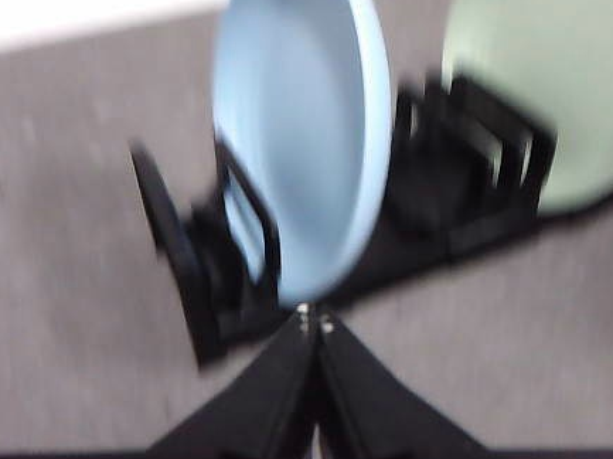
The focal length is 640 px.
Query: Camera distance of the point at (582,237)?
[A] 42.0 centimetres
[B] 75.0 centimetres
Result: A
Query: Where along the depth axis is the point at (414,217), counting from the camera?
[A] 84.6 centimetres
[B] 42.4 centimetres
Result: B
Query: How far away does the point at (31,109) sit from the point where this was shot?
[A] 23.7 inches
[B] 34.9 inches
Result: A
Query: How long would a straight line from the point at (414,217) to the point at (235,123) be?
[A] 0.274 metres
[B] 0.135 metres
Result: B
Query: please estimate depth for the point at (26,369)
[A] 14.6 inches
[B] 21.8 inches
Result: A
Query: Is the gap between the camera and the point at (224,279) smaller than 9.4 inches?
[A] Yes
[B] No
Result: B
